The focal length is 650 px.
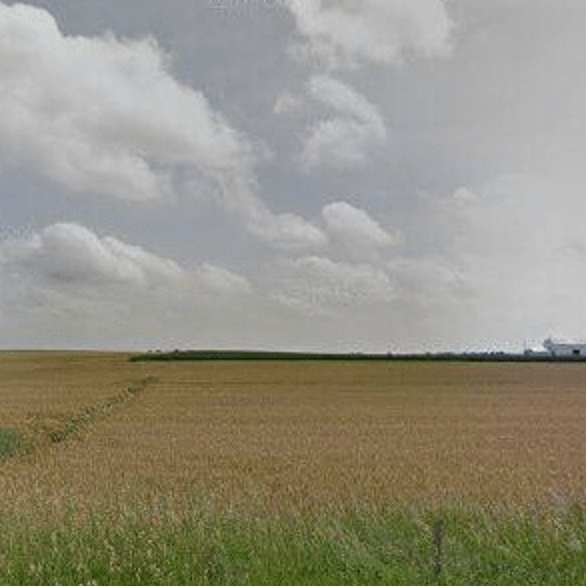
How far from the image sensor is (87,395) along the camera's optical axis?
4683 centimetres

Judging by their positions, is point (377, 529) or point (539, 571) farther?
point (377, 529)

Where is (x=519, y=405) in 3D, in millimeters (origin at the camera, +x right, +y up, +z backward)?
(14586, -7812, -43710)

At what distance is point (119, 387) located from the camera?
189 feet

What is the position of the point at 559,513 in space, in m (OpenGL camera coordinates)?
(4.53, -3.91, -11.38)

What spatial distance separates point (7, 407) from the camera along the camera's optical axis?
35.4 m

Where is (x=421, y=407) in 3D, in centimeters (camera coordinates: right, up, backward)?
(786, -758, -4124)

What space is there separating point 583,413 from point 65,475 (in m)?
32.8

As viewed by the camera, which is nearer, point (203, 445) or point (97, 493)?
point (97, 493)

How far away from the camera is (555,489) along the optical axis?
46.6 ft

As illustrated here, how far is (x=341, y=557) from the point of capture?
8.44 meters

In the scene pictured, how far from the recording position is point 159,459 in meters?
18.7

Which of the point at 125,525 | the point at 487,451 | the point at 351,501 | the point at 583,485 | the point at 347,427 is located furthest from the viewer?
the point at 347,427

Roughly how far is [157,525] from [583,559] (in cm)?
614

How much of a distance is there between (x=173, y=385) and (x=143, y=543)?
174 feet

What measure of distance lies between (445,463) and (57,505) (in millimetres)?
11149

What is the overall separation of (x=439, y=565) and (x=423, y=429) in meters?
21.8

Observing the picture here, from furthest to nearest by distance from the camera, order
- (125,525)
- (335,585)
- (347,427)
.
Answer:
(347,427), (125,525), (335,585)

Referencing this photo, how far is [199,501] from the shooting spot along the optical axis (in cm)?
1198

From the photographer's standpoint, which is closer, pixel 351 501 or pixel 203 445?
pixel 351 501

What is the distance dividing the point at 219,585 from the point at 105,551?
208cm

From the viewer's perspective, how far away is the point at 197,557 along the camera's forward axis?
837 cm

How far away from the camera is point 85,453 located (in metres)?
19.8
